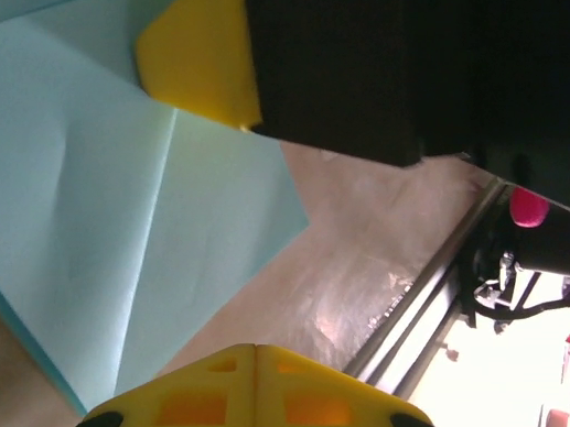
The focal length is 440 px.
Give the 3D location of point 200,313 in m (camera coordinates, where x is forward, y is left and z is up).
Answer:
(0.134, 0.027, -0.031)

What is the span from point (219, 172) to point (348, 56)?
2.48 inches

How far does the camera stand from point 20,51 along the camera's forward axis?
8.7 centimetres

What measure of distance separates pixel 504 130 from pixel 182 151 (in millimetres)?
80

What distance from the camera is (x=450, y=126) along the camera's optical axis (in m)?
0.093

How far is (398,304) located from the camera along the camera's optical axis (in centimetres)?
24.5

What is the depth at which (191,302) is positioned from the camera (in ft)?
0.431

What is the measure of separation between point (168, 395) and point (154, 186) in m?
0.062

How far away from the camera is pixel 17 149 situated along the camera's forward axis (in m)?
0.089

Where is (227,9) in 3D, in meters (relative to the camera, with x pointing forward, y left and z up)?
(0.082, 0.011, 0.039)

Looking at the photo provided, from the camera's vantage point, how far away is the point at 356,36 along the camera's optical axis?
82 mm

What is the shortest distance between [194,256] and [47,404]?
0.054 m

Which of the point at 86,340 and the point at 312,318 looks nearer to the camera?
the point at 86,340

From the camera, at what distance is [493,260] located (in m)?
0.340

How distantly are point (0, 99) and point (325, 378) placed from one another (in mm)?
85

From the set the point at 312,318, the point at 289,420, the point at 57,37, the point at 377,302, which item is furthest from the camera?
the point at 377,302

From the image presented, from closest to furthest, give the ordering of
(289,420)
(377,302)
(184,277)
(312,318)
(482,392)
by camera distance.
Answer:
(289,420) < (184,277) < (312,318) < (377,302) < (482,392)

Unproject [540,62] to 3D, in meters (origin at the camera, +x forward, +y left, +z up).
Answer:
(0.077, -0.044, 0.026)

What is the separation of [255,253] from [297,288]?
0.098ft

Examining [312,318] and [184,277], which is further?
[312,318]

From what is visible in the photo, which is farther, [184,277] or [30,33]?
[184,277]

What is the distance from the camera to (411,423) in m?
0.063

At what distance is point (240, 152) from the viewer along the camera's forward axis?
0.460 ft
